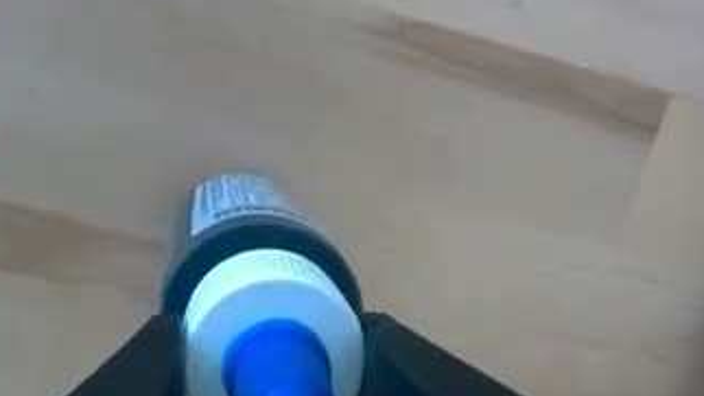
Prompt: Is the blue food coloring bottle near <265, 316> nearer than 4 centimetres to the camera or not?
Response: Nope.

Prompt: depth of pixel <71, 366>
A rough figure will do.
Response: The distance between the lens and pixel <71, 366> is 19 centimetres.

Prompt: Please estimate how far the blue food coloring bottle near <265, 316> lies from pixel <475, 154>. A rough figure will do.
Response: The direct distance between the blue food coloring bottle near <265, 316> and pixel <475, 154> works out to 12 centimetres.

